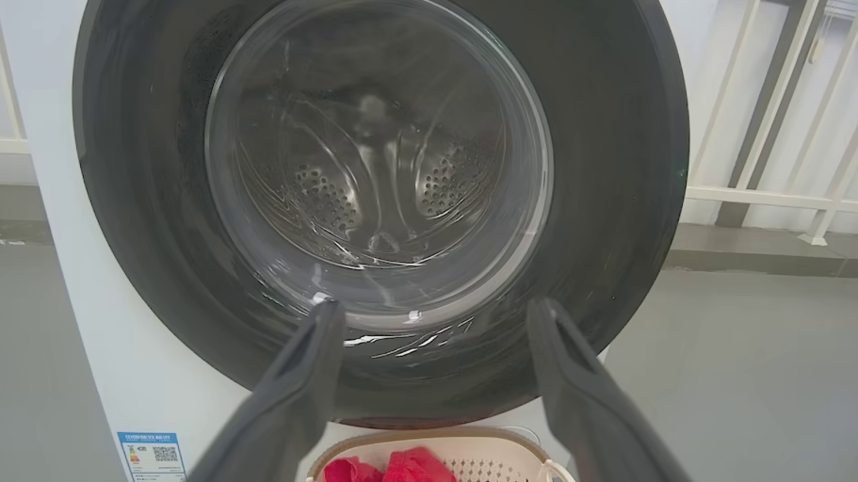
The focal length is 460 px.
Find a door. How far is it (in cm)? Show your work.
Position in the image: (614, 143)
Opposite edges: (81, 168), (687, 168)
Size in the image = 687 - 81 = 606 px
Physical size ≈ 46.9 cm
Distance = focal length × physical size / size in the image = 460 × 46.9 / 606 = 35.6 cm
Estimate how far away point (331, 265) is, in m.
0.489
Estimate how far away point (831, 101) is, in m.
1.392
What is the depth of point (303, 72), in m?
0.404
